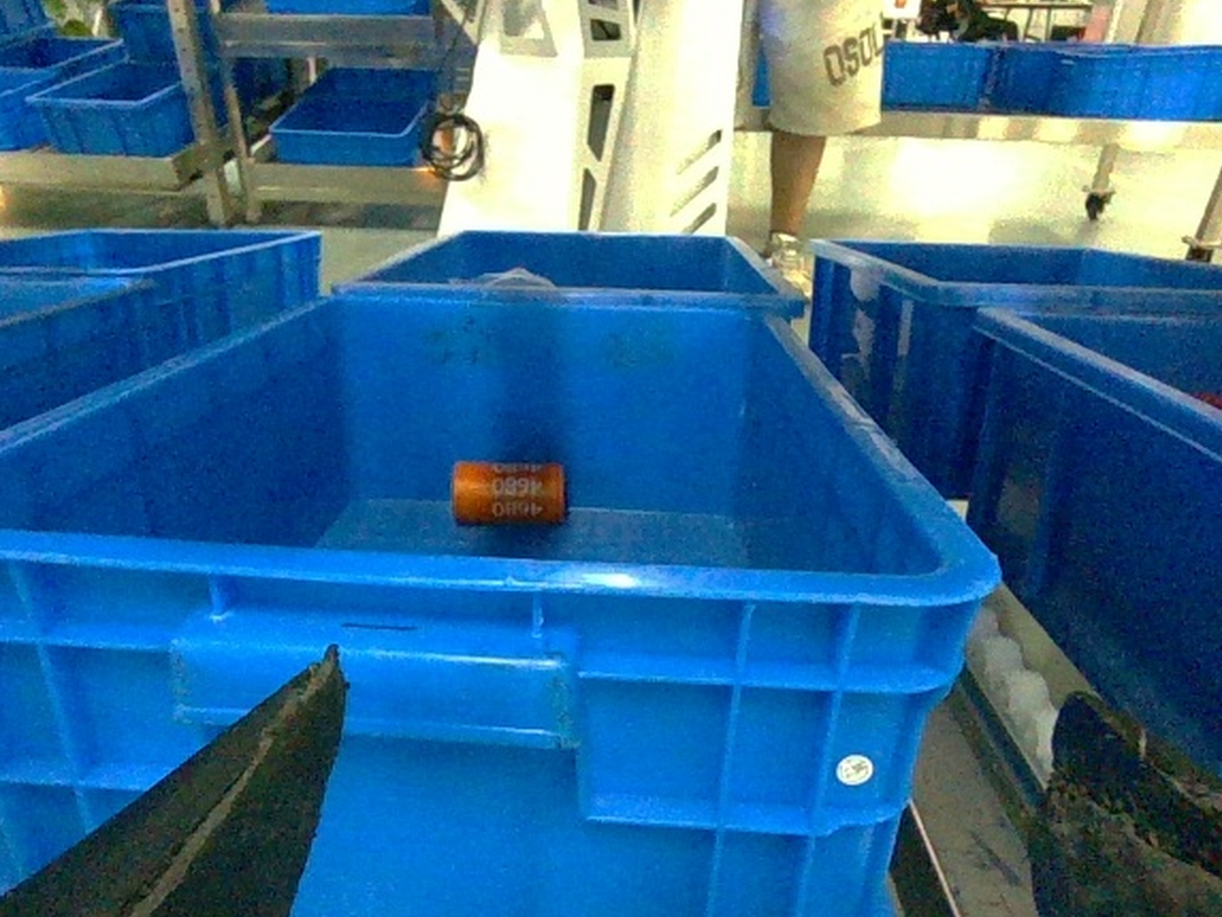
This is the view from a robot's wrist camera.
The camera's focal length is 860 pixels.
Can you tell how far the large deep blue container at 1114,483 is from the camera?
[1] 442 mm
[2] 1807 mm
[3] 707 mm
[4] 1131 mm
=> 1
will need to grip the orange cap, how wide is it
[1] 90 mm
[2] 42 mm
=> 2
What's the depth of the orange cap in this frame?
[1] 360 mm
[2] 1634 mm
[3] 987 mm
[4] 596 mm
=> 4
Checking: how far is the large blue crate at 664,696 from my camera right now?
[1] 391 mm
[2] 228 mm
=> 2
